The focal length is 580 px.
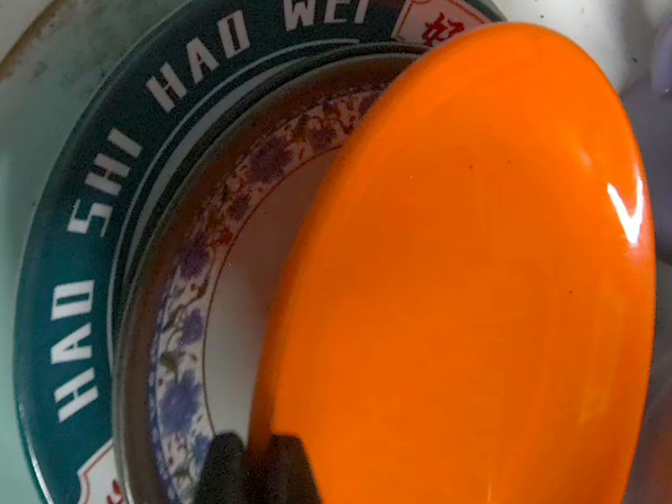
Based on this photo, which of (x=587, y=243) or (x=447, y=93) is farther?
(x=587, y=243)

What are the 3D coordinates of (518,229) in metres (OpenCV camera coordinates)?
(0.045, -0.007, 0.156)

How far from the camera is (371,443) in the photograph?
0.144 m

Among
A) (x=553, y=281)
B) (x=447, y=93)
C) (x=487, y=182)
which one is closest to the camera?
(x=447, y=93)

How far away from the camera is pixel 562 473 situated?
0.178 meters

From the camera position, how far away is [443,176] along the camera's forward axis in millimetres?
135

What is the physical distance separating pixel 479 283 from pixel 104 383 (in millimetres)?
94

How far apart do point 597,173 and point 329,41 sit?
0.077 m

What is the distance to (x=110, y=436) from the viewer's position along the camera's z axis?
0.141 metres

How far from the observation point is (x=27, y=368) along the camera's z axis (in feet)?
0.425

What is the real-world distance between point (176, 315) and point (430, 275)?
0.060 metres

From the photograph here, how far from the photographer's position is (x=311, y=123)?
0.141 m

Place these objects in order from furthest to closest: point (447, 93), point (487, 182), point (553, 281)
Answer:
point (553, 281) → point (487, 182) → point (447, 93)

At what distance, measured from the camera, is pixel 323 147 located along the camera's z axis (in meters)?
0.144

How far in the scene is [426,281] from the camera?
0.143 metres

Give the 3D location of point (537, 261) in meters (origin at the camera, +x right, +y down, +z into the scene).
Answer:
(0.052, 0.001, 0.163)

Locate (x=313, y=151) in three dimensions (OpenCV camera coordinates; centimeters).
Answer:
(-0.6, -2.4, 14.3)

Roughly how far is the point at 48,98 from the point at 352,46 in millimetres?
77

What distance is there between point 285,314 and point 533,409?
0.101 meters

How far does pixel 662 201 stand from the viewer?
0.229m

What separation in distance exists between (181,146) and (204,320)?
39 millimetres

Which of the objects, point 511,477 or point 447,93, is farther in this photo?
point 511,477

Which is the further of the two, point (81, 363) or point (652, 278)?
point (652, 278)
